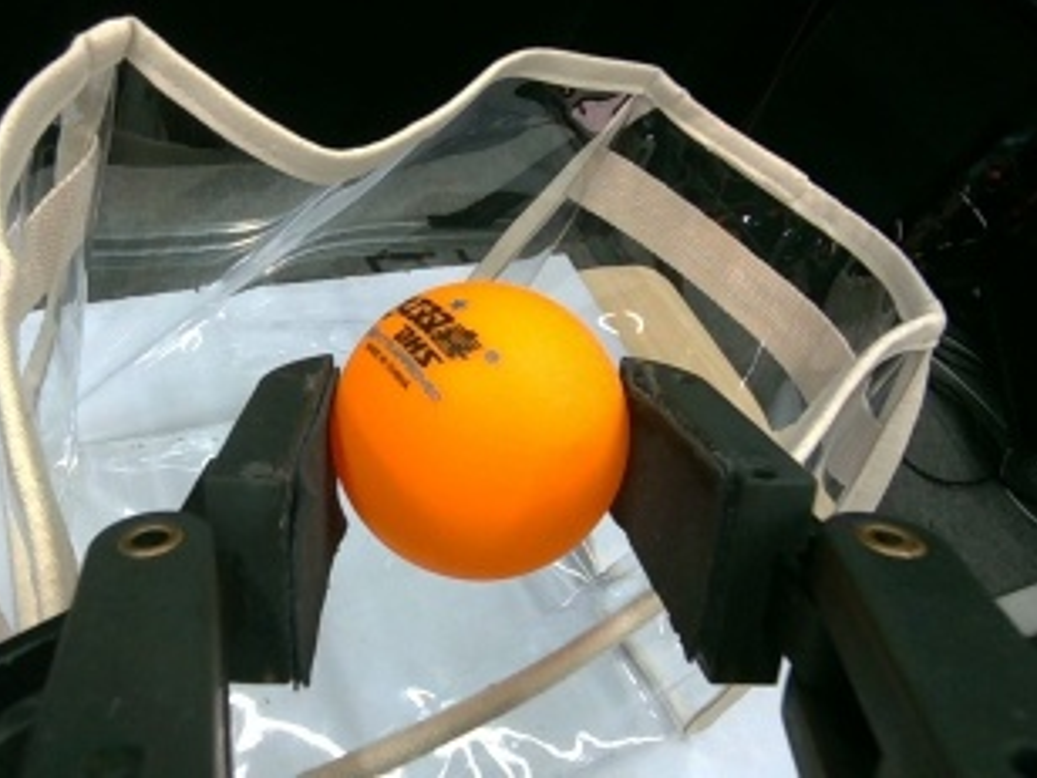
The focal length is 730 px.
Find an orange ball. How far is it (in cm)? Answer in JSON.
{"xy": [479, 426], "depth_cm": 6.9}
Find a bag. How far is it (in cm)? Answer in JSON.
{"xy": [722, 267], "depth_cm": 30.6}
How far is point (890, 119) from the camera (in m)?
1.194
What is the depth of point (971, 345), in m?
1.633
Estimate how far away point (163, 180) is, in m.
0.222
